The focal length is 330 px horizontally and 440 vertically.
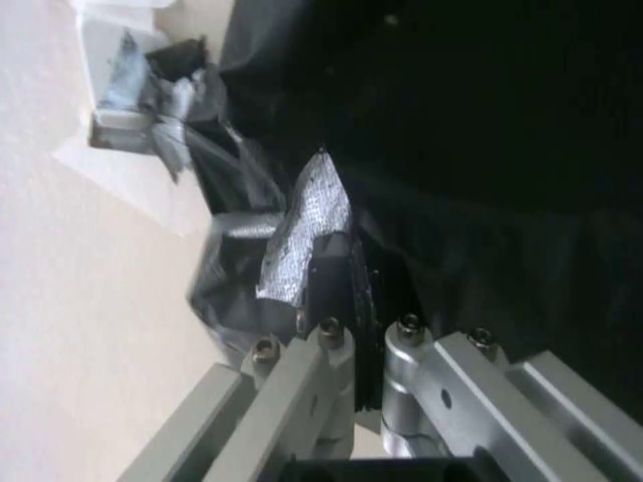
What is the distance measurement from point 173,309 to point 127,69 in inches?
5.97

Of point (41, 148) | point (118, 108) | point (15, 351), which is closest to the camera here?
point (118, 108)

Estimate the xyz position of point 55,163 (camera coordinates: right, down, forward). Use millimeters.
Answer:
(-186, -41, 224)

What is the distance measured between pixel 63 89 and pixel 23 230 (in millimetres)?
116

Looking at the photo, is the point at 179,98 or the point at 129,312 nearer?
the point at 179,98

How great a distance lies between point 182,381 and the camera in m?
0.304

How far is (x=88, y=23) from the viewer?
0.166 m

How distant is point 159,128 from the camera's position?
0.168 meters

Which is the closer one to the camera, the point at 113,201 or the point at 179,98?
the point at 179,98

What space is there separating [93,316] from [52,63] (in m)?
0.165

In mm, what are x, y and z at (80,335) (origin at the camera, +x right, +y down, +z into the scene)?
(-224, 65, 299)

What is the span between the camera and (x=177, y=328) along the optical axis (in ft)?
0.900

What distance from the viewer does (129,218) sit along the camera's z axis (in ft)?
0.774

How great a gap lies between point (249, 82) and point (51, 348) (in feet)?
1.013

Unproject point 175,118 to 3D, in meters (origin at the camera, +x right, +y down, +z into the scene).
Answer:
(-0.075, -0.047, 0.166)

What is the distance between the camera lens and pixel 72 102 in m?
0.202

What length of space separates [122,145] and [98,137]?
0.035 ft

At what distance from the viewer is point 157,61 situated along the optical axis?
0.551ft

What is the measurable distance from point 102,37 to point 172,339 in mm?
183

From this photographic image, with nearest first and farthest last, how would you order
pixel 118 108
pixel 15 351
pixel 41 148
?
pixel 118 108 → pixel 41 148 → pixel 15 351

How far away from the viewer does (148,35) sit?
0.551 feet

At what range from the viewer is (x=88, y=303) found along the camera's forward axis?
280 millimetres
